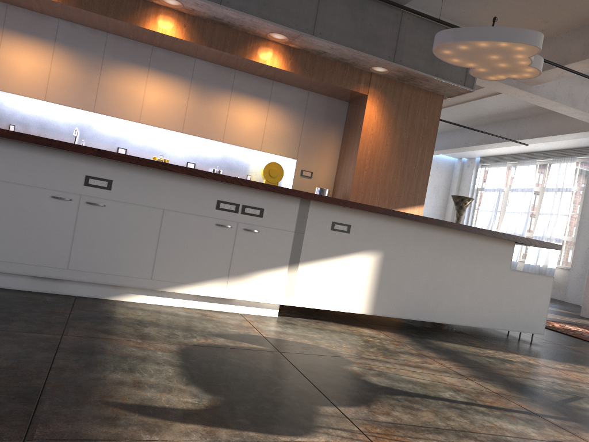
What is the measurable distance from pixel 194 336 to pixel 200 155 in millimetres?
3898

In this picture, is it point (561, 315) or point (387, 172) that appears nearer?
point (387, 172)

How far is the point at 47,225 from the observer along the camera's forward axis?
10.5 feet

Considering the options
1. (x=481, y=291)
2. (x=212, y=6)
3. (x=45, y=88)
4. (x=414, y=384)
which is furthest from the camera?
(x=45, y=88)

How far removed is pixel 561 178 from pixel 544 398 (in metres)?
12.2

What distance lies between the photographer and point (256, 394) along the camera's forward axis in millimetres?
2092

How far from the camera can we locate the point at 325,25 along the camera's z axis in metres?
5.47

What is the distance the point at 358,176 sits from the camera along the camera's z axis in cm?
628

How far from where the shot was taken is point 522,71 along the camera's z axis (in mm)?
5167

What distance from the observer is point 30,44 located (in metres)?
5.38

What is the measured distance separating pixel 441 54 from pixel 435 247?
211 cm

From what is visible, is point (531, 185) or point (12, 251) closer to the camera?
point (12, 251)

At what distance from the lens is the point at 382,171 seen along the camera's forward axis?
6394mm

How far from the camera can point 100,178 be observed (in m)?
3.28

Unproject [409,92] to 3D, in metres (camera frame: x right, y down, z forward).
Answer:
(1.19, -1.77, 6.46)

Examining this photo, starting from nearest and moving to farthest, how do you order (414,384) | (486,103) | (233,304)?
(414,384) < (233,304) < (486,103)

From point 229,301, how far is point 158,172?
1.04 metres

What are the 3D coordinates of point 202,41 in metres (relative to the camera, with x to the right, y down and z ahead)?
(-1.23, -2.05, 5.49)

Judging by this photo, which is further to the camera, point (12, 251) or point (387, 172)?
point (387, 172)

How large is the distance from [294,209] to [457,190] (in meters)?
14.8

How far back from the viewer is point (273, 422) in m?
1.84

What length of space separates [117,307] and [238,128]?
11.5ft

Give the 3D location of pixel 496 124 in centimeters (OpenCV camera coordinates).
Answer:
(433, -260, 1226)
